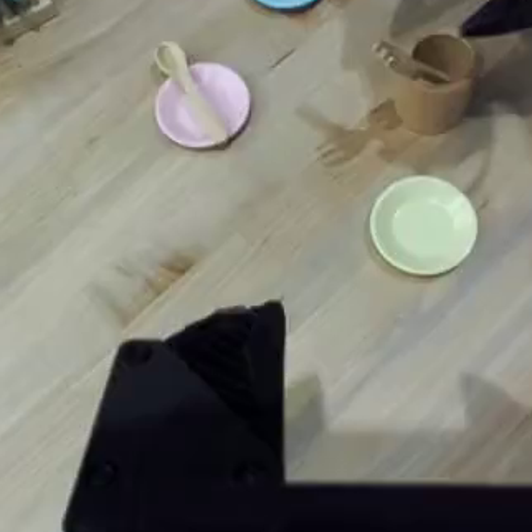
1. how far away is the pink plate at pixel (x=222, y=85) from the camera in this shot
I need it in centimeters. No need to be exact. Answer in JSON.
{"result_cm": 50}
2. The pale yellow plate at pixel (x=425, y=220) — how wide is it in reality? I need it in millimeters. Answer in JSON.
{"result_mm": 78}
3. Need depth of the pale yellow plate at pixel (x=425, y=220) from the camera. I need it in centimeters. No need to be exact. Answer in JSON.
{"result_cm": 46}
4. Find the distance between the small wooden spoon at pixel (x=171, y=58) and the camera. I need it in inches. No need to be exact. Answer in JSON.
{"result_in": 20}
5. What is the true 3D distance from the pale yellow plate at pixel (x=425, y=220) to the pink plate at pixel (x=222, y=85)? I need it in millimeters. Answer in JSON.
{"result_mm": 204}
